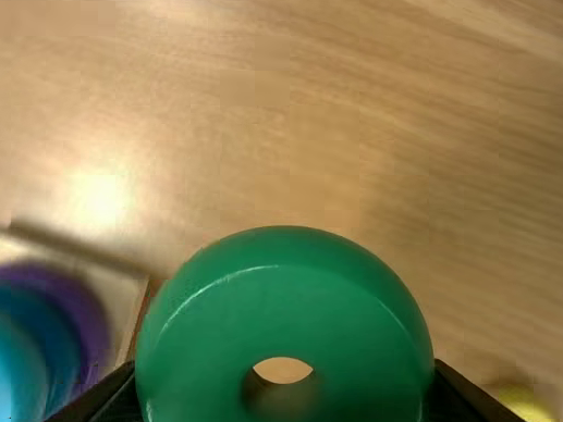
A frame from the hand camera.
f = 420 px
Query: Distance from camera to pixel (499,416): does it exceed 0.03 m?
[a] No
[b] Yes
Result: b
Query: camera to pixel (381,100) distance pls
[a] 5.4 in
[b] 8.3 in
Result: b
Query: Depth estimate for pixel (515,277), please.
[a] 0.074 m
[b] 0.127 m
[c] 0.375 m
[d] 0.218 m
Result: d
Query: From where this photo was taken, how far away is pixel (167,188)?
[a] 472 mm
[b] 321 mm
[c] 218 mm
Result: c
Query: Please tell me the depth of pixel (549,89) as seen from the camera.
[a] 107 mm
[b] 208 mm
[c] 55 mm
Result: b
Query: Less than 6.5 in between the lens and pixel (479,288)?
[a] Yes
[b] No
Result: b
